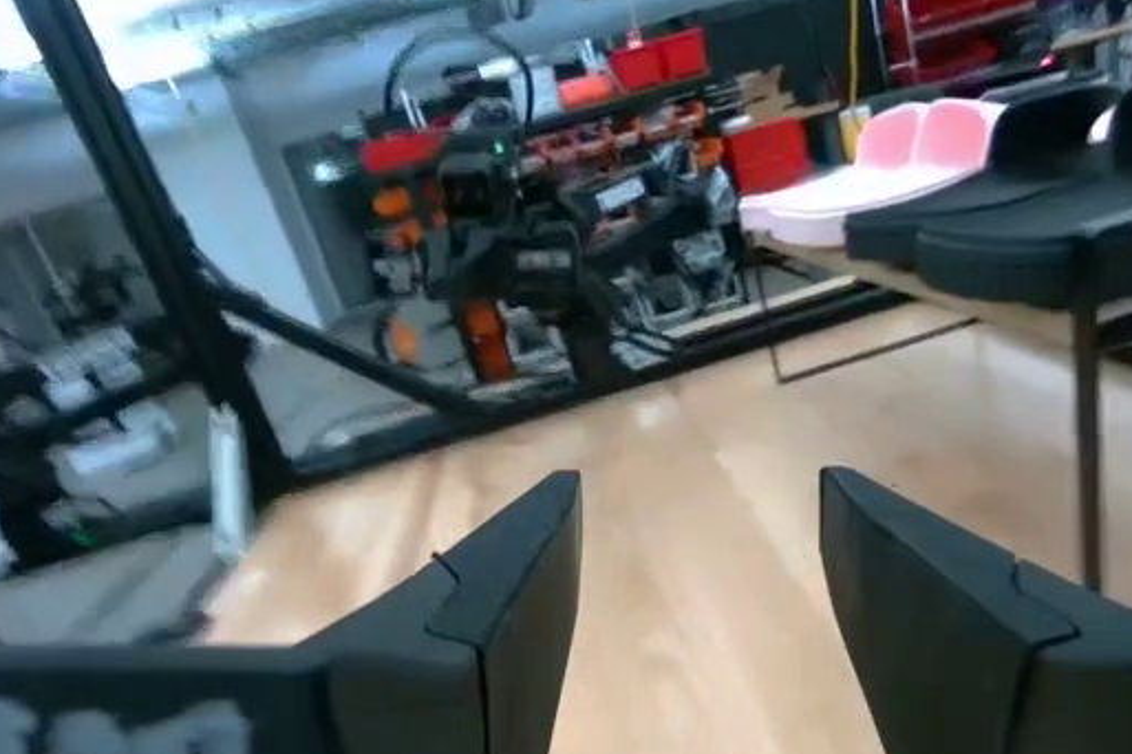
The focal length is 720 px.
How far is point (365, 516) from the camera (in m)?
0.641
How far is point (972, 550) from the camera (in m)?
0.076
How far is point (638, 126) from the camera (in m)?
2.272
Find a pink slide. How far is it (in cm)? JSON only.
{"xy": [923, 144], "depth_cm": 50.6}
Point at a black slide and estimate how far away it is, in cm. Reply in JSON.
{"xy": [1047, 159], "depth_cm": 40.4}
